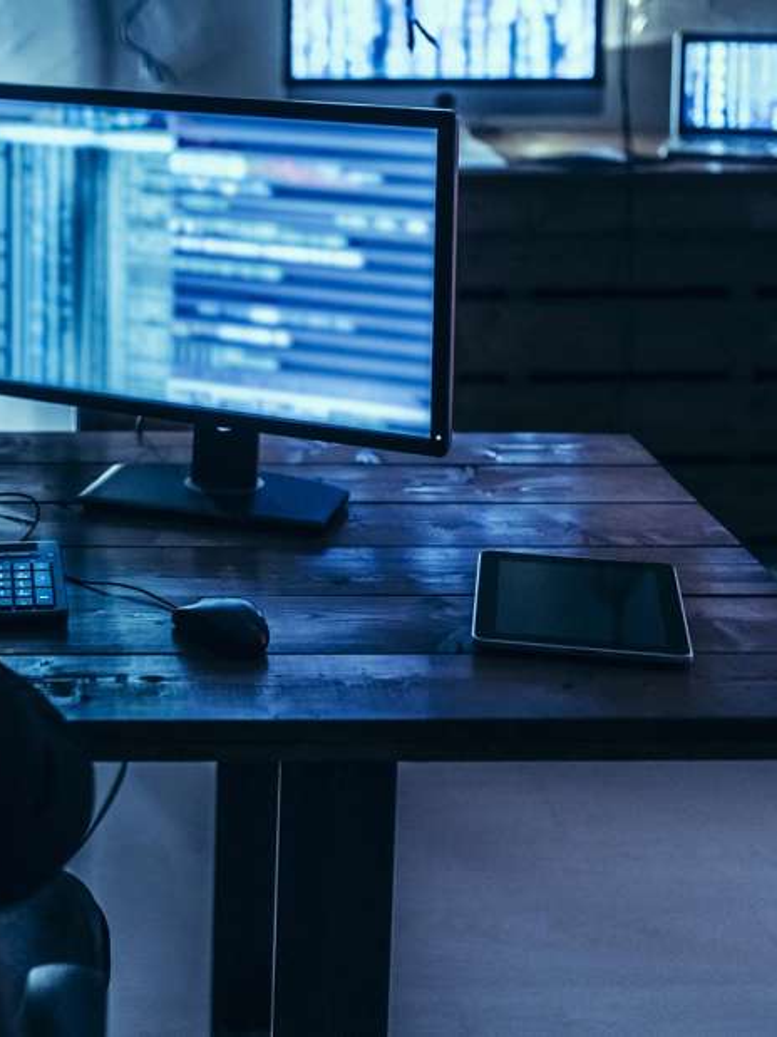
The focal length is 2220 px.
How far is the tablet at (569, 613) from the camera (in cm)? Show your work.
Endpoints: (473, 598), (687, 615)
Physical size ~ 17.8 cm
Apparent size = sqrt((687 - 473)**2 + (615 - 598)**2) = 215 px
Distance from the camera = focal length * physical size / apparent size = 2220 * 17.8 / 215 = 183.8 cm
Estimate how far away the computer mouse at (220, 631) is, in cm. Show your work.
Endpoints: (171, 630), (270, 631)
Physical size ~ 7.9 cm
Apparent size = sqrt((270 - 171)**2 + (631 - 630)**2) = 99 px
Distance from the camera = focal length * physical size / apparent size = 2220 * 7.9 / 99 = 177.2 cm
